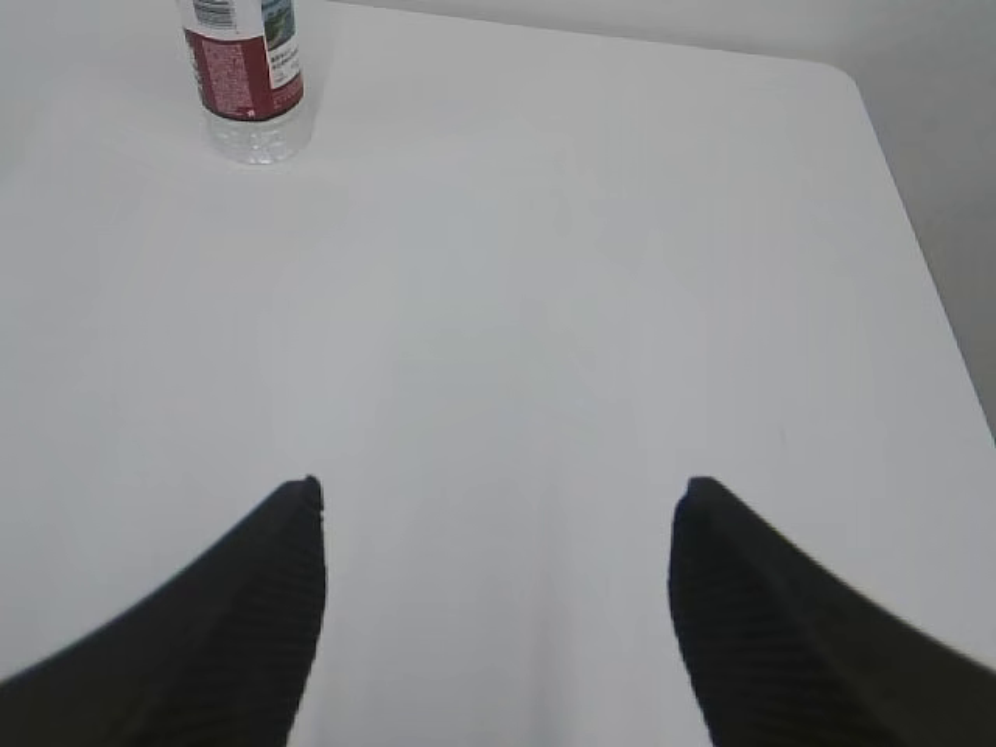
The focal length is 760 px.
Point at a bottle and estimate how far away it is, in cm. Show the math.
Pixel: (240, 39)
Opposite edges: (198, 85), (301, 71)
Apparent size = sqrt((301 - 198)**2 + (85 - 71)**2) = 104 px
Physical size ~ 6.0 cm
Distance from the camera = focal length * physical size / apparent size = 760 * 6.0 / 104 = 43.8 cm
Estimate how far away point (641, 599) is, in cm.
33.5
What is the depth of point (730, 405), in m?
0.404
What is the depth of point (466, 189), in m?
0.491
